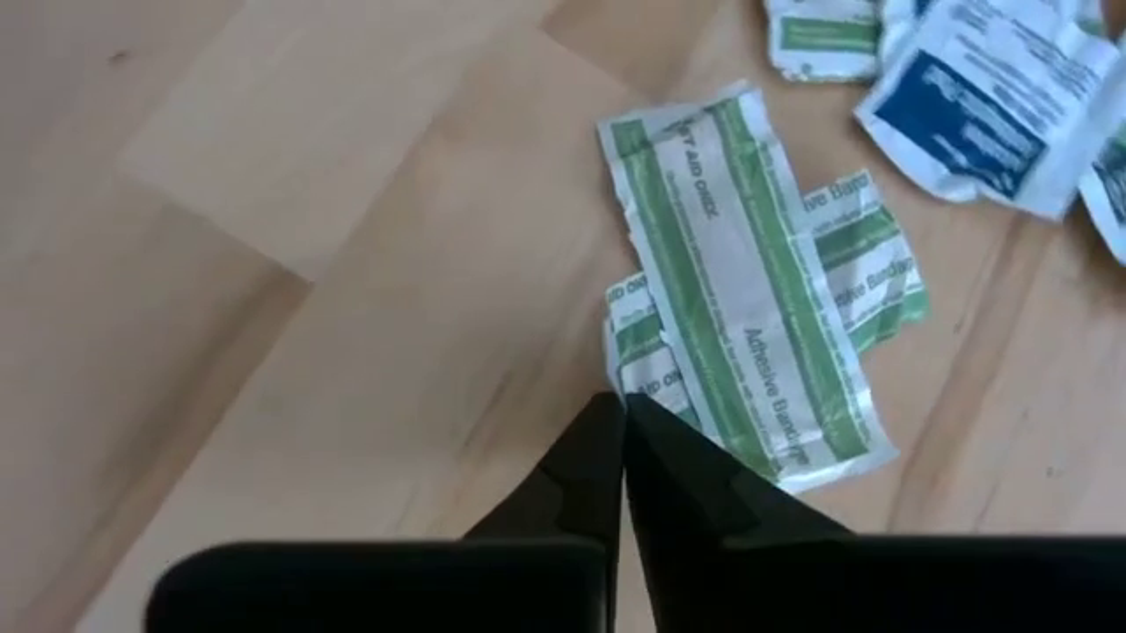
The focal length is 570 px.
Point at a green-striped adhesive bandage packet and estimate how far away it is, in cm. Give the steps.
Pixel: (748, 301)
Opposite edges: (673, 105), (813, 487)
Size in the image = √((813 − 673)² + (487 − 105)²) = 407 px
True size ≈ 8.3 cm
Depth = focal length × true size / size in the image = 570 × 8.3 / 407 = 11.6 cm
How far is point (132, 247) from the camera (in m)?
0.103
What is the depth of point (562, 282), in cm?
11.4
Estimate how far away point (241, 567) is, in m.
0.035
